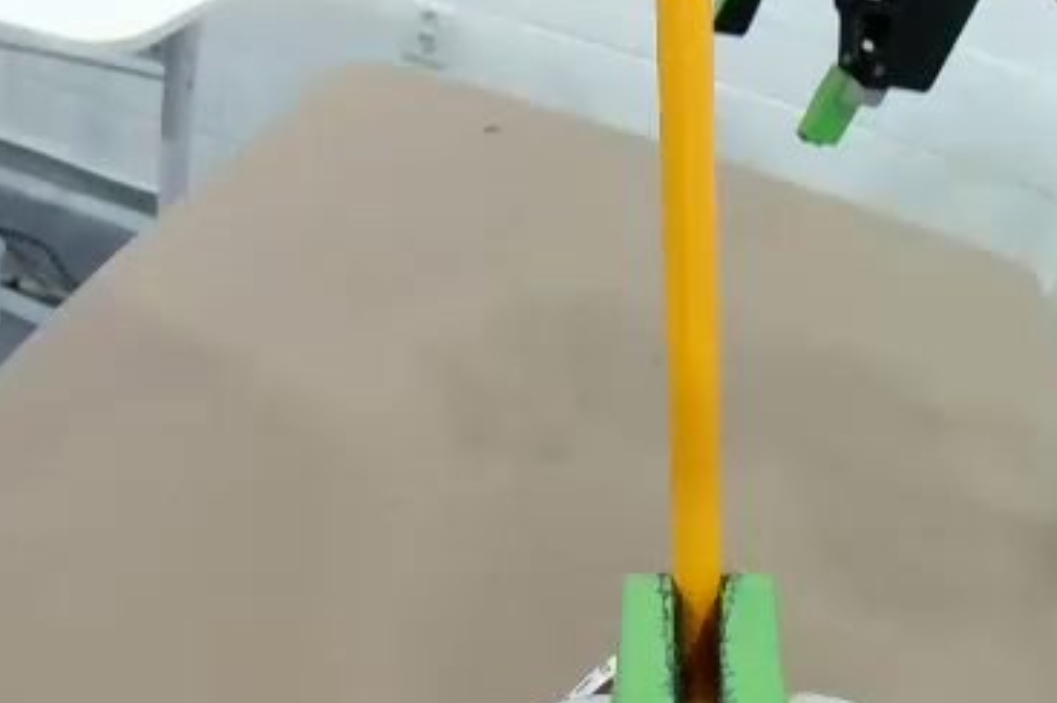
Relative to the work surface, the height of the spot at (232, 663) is 0 millimeters.
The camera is 332 millimeters above the work surface.
